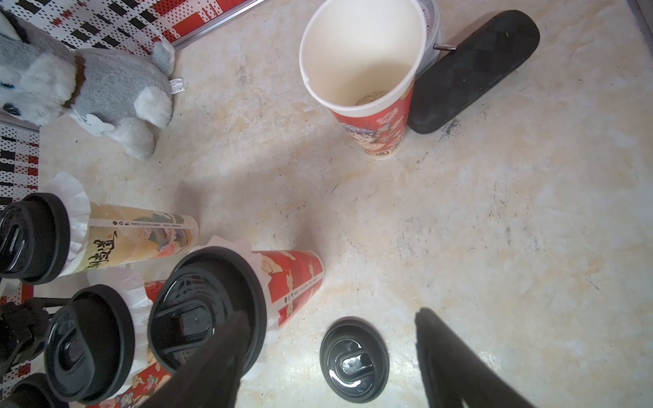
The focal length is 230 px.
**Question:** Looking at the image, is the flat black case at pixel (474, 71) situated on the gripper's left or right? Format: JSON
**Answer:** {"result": "right"}

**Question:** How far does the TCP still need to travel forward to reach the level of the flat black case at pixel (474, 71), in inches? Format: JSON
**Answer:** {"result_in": 9.3}

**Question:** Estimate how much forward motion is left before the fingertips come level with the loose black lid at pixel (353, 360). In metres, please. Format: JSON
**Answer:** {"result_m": 0.108}

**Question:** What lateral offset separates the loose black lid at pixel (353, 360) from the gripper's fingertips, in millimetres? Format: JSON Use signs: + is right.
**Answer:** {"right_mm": 29}

